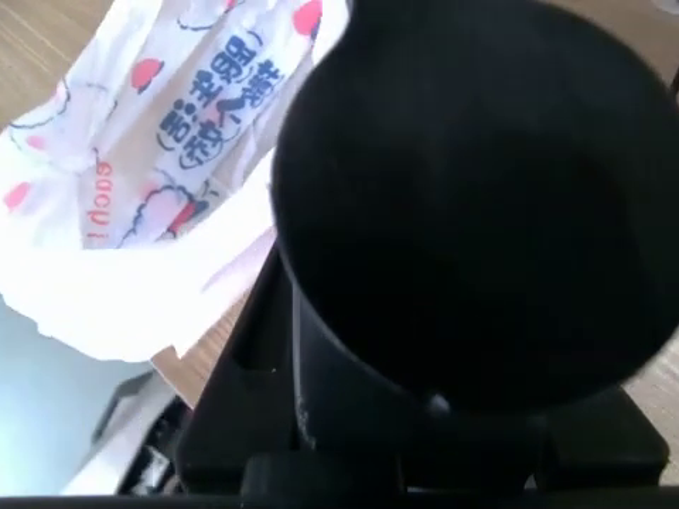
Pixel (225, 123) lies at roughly 0.347 meters from the camera.
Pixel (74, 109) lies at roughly 0.339 meters from the camera.
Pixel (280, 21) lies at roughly 0.338 meters from the camera.
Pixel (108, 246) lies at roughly 0.350 meters from the camera.
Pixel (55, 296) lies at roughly 0.261 meters from the camera.
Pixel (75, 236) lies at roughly 0.335 meters from the camera.
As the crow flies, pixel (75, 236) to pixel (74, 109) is 0.094 meters.
